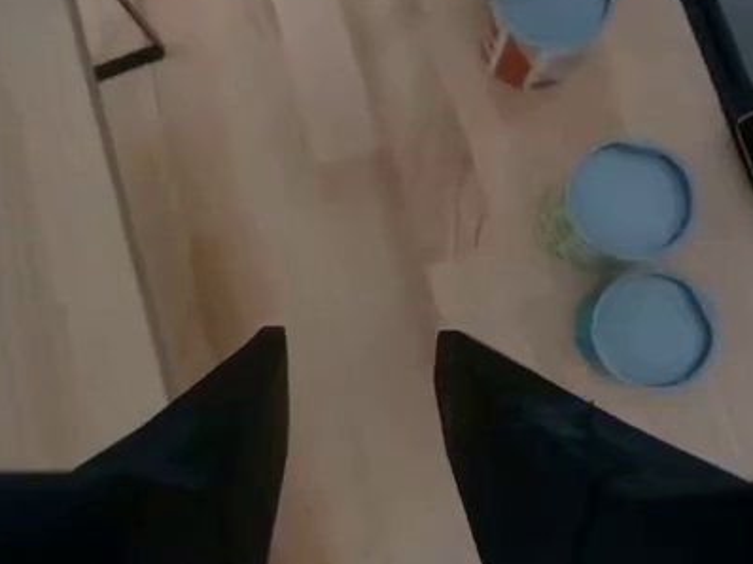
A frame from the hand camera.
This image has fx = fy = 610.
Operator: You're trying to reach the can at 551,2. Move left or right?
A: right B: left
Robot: A
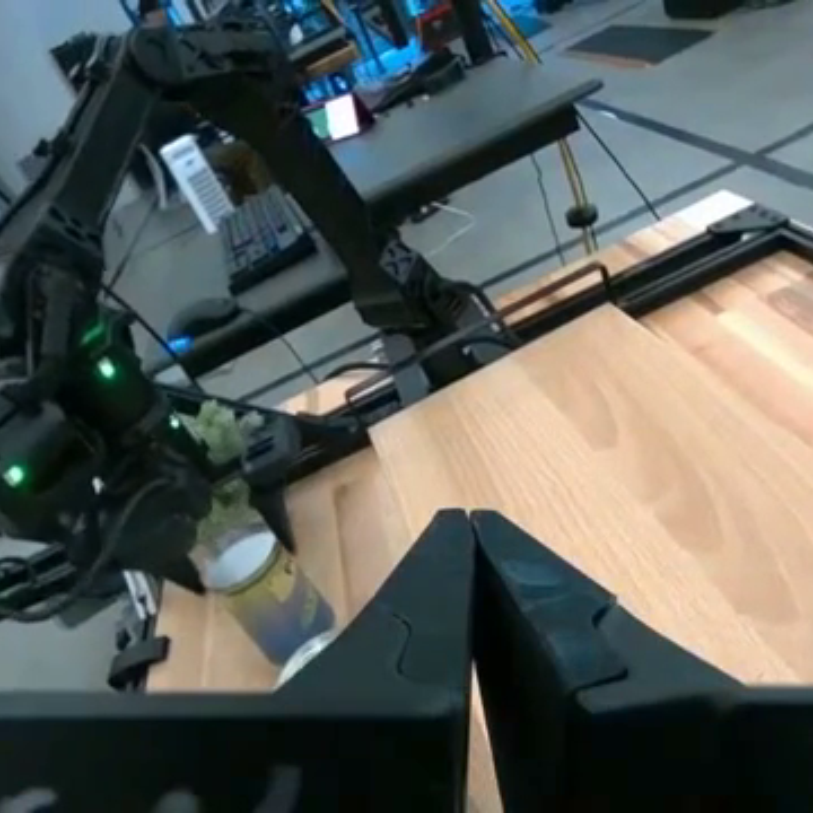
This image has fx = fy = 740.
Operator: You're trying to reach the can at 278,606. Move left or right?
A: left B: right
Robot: A
